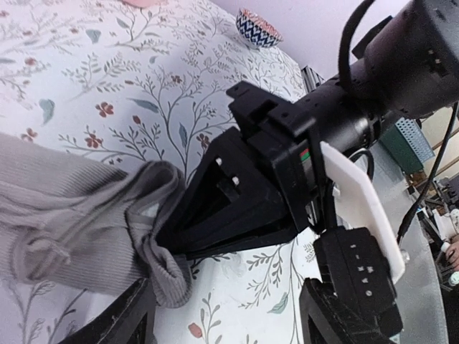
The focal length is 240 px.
the underwear at pixel (x=68, y=229) separation from fingertips (cm) = 9.4
